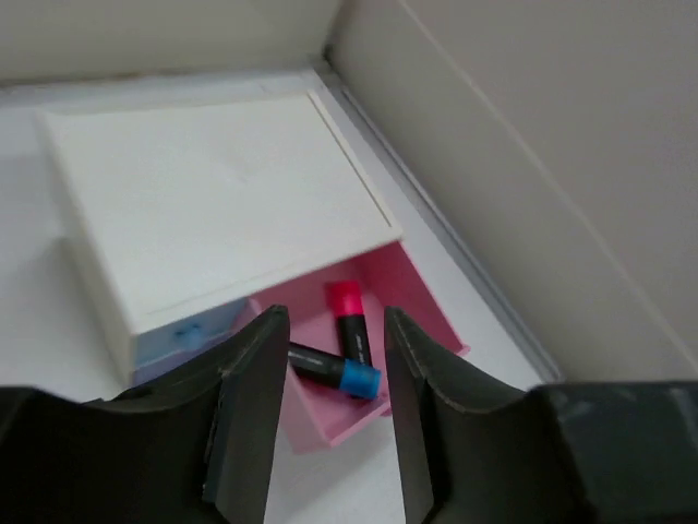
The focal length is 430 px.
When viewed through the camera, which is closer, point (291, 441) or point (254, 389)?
point (254, 389)

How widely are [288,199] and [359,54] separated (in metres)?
0.473

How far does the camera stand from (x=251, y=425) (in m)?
0.092

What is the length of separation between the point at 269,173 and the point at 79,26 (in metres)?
0.306

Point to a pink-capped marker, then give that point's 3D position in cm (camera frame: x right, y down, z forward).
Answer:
(351, 317), at (0.0, 4.5, 39.1)

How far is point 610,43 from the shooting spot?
461 mm

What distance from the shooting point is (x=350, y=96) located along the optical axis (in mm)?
736

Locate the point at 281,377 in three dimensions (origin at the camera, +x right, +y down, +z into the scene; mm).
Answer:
(-21, 33, 130)

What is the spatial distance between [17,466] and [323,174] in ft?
1.181

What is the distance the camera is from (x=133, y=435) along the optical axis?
0.046 metres

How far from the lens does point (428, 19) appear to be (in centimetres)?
60.1

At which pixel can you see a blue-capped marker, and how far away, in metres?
(339, 374), 0.352 metres

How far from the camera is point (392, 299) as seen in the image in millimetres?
413

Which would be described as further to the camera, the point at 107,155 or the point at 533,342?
the point at 533,342

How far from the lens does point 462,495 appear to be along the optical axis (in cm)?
5.7

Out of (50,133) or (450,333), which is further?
(450,333)

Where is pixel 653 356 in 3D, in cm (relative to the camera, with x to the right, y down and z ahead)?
(39.0, 11.4, 54.5)

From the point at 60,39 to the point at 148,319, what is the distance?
1.283 feet

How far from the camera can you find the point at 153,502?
55 mm
